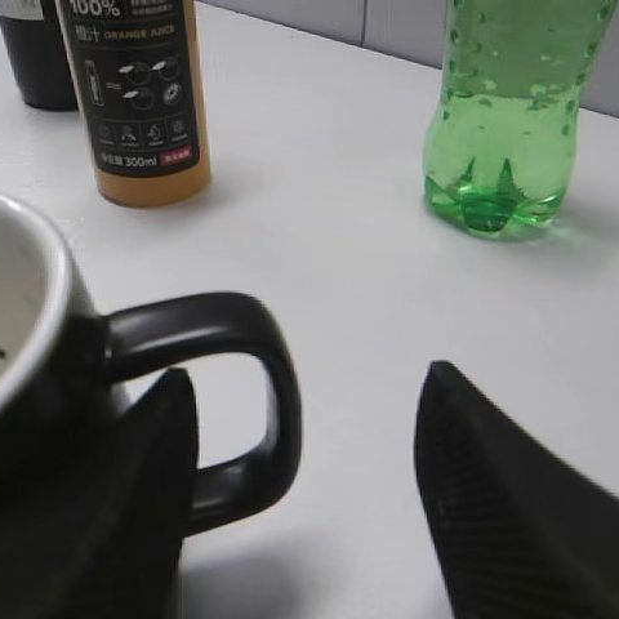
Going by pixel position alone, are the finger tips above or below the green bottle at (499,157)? below
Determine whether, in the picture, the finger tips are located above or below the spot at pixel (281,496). above
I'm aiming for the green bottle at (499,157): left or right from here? right
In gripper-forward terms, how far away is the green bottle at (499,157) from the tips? 14.1 cm
